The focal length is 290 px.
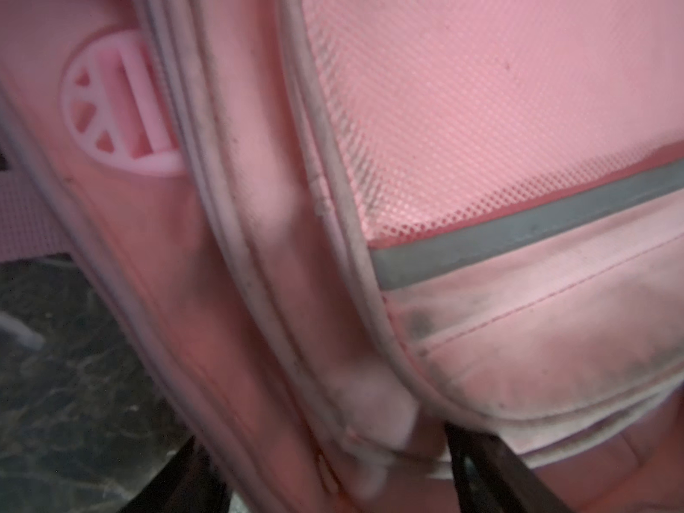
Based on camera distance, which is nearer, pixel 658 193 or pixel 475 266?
pixel 475 266

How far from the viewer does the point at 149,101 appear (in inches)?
2.74

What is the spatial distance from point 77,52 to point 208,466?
9.9 centimetres

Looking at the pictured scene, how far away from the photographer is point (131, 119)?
70mm

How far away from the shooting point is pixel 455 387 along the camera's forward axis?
2.94 inches

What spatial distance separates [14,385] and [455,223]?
0.448 feet

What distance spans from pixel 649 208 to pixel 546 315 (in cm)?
5.3

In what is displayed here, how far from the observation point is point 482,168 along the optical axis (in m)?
0.072

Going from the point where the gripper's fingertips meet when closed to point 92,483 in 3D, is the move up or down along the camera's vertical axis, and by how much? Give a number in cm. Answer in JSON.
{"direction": "down", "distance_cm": 2.2}

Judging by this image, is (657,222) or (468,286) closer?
(468,286)

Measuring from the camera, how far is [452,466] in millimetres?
87

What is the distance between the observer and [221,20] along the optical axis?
5.9cm

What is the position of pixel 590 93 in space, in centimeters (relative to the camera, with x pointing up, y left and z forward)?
(4.6, -7.5, 8.5)

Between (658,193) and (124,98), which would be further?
(658,193)

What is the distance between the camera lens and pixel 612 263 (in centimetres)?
8.9

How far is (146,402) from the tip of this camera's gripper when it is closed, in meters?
0.067

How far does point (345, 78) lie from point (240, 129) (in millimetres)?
25

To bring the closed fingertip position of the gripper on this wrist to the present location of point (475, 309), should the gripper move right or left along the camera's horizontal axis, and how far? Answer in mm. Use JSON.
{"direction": "right", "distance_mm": 36}

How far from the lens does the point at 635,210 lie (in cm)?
9.2

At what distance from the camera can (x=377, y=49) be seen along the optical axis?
6.3cm

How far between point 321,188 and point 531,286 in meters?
0.064

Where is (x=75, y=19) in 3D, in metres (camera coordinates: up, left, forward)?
(0.053, 0.063, 0.066)

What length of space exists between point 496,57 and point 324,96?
4.8 cm

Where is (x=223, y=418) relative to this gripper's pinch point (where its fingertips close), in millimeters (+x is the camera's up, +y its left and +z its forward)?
(13, 27, -27)

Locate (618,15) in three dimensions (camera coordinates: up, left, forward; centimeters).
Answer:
(7.1, -8.7, 8.8)
